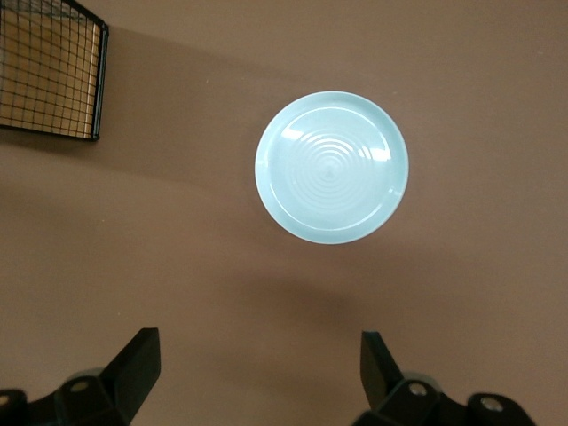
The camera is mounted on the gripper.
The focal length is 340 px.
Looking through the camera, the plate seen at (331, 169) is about 43 cm away.
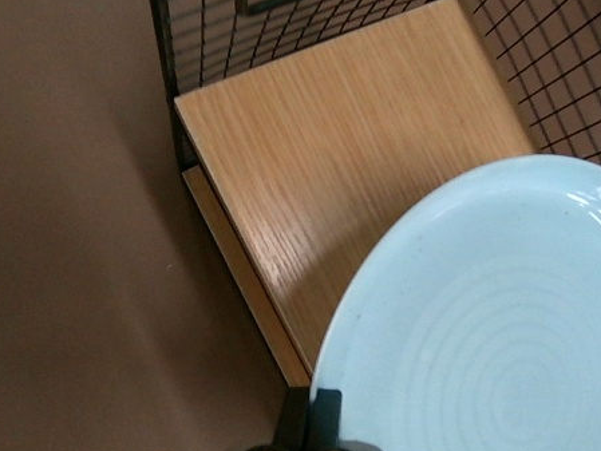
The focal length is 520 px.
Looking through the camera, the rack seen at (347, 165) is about 24 cm away.
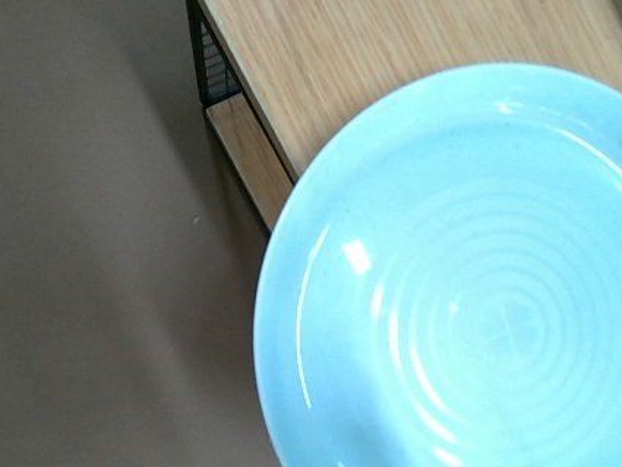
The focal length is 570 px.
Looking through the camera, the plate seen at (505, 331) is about 20 cm away.
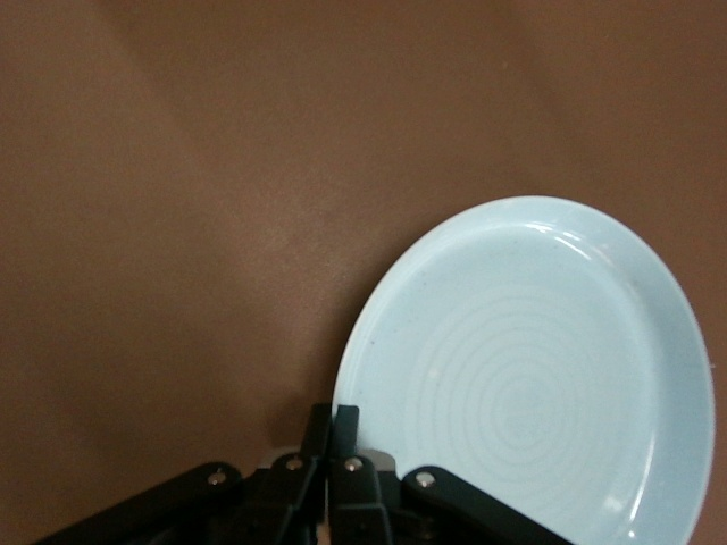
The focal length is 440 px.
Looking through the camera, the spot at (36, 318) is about 16 cm away.
